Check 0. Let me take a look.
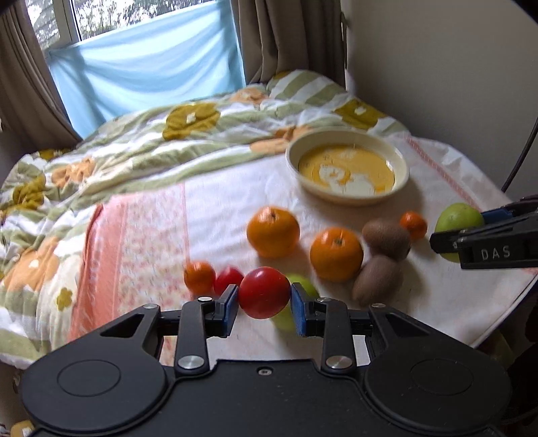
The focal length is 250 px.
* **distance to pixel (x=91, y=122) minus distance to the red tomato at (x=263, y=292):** 106.3 cm
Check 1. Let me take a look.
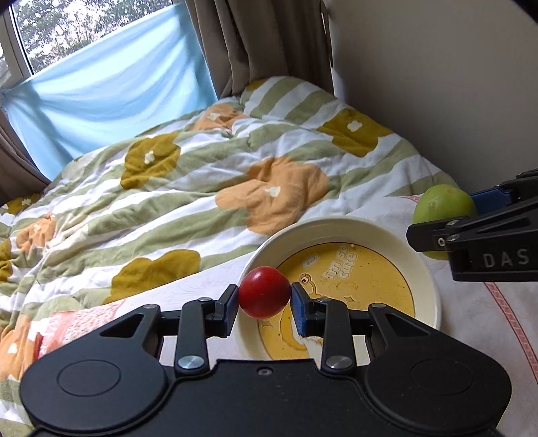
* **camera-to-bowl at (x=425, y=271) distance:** 21.0 cm
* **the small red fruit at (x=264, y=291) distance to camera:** 13.8 cm
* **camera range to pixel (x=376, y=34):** 67.7 cm
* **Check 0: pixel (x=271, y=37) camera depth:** 96.2 cm
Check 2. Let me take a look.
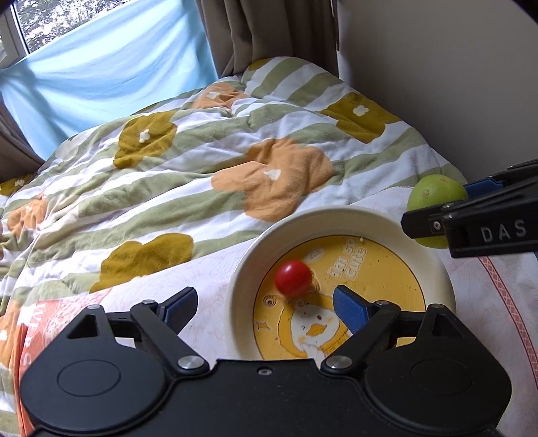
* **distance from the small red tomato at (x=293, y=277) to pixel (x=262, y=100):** 74.0 cm
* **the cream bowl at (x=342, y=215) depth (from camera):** 23.8 cm
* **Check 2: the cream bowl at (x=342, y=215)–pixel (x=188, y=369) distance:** 21.1 cm
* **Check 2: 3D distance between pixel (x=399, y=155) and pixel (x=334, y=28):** 85.2 cm
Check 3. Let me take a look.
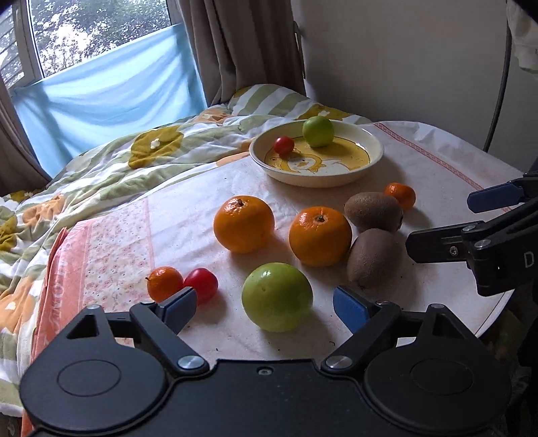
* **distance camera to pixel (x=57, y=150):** 108.9 cm
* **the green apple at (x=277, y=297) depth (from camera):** 16.7 cm
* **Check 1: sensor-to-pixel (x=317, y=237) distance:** 27.7 cm
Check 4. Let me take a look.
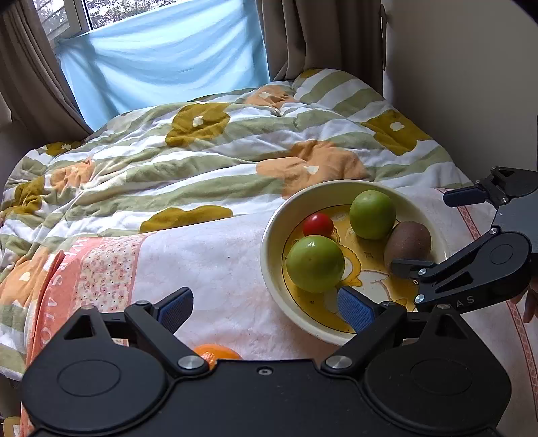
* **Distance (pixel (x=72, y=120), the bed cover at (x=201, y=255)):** 141.4 cm
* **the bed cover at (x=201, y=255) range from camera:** 29.2 cm
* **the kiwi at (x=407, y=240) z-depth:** 21.9 cm
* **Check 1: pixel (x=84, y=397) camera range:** 3.8 cm
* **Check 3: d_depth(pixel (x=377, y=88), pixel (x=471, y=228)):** 81.9 cm
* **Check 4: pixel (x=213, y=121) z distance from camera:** 78.1 cm
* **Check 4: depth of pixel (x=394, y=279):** 23.2 cm
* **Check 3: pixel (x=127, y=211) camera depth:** 34.9 cm
